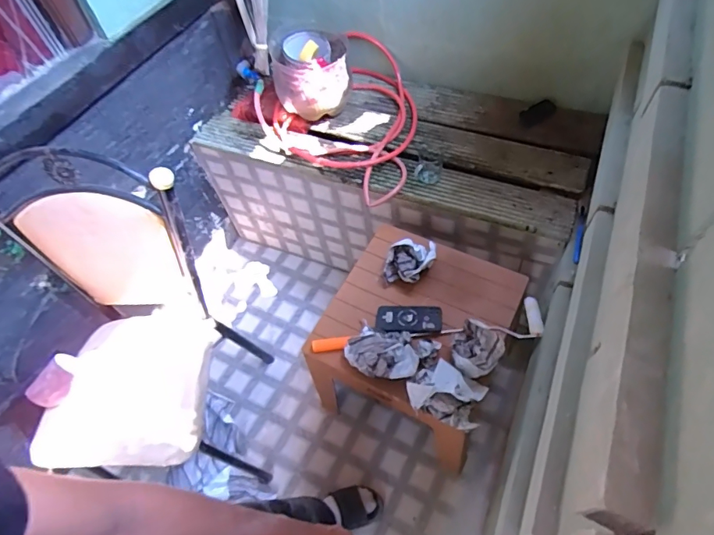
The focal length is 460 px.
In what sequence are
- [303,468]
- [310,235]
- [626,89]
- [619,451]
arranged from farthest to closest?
1. [310,235]
2. [303,468]
3. [626,89]
4. [619,451]

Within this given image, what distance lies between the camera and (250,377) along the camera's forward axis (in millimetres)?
1667

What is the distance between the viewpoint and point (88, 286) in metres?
1.132

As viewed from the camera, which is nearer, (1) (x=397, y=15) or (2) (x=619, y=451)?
(2) (x=619, y=451)

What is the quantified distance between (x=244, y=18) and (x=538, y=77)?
3.148ft

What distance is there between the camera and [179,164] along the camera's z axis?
153.3 centimetres

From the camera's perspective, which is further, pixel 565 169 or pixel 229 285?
pixel 229 285

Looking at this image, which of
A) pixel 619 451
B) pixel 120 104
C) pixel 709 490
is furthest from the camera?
pixel 120 104

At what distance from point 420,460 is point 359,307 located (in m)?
0.576

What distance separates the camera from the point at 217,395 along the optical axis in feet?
5.331

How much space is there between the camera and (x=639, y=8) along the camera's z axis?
1.150 m

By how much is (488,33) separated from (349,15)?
45.7cm

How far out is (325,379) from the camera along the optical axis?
125.9 centimetres

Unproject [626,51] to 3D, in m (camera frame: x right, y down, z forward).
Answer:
(0.745, -0.599, 1.217)

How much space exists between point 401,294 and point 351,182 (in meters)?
0.384

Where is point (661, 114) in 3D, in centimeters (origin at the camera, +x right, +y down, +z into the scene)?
(43.8, -22.1, 62.9)

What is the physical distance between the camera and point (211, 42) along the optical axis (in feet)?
4.961

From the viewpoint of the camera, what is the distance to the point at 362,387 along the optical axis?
1.158 metres

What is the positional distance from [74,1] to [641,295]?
49.80 inches

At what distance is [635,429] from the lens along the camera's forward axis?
1.339 feet

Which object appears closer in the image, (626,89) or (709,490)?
(709,490)

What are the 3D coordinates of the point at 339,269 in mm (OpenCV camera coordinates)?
(-66, 8, 1834)

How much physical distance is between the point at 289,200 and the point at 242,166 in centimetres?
18.7
